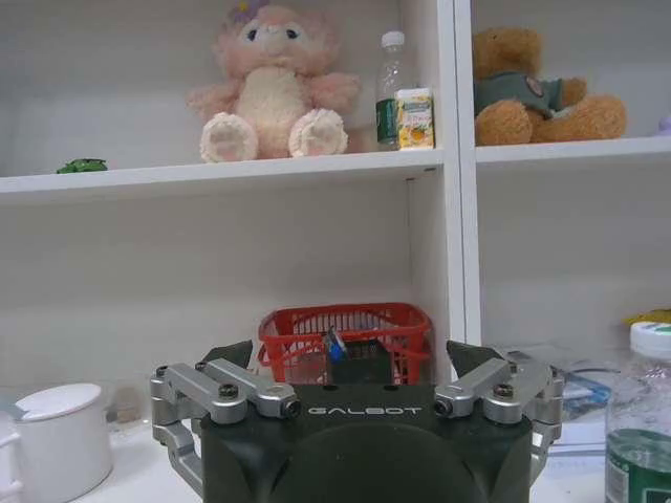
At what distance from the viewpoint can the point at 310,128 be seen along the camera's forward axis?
501 mm

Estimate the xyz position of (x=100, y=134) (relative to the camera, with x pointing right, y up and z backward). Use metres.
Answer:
(-0.403, 0.212, -0.716)

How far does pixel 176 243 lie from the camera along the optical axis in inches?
28.82

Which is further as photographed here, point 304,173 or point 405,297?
point 405,297

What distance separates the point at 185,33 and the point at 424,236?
531 millimetres

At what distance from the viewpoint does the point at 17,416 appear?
0.406 meters

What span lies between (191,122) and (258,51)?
0.198m

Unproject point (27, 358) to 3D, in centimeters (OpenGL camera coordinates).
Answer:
(-55.9, -19.2, -75.4)

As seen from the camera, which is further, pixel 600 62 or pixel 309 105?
pixel 600 62

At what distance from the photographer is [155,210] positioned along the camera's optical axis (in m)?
0.726

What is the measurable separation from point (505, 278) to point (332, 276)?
312mm

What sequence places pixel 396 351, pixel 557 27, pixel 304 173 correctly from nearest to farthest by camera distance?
pixel 304 173
pixel 396 351
pixel 557 27

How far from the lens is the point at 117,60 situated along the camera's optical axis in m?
0.703

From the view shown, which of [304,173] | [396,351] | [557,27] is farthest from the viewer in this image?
[557,27]

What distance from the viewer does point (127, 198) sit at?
67.5cm

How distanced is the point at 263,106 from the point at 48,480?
499 millimetres

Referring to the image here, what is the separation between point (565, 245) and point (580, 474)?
43.3 centimetres

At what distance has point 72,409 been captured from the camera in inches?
16.64

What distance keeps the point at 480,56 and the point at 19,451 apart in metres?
0.763

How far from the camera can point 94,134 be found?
716mm

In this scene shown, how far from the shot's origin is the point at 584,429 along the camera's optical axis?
47.1 cm

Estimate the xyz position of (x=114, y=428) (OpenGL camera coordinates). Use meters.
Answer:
(-0.298, -0.239, -0.565)

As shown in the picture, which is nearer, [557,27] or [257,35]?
[257,35]
